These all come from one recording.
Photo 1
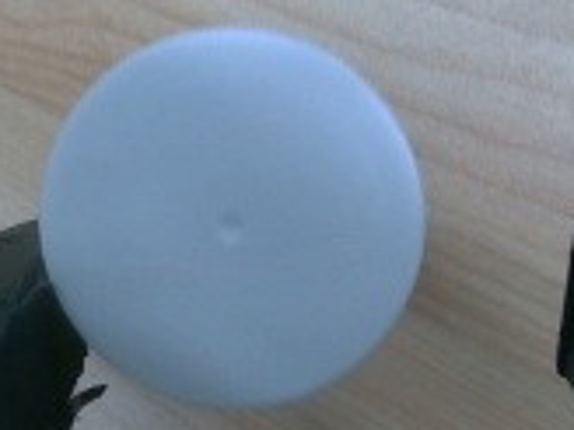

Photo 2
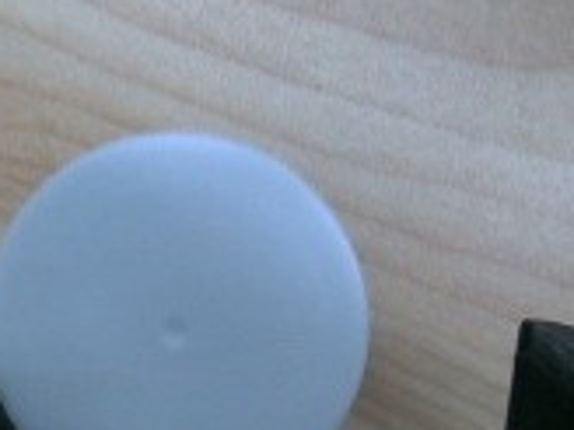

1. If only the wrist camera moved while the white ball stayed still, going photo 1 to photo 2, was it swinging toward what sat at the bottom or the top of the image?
the top
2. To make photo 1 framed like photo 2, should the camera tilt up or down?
up
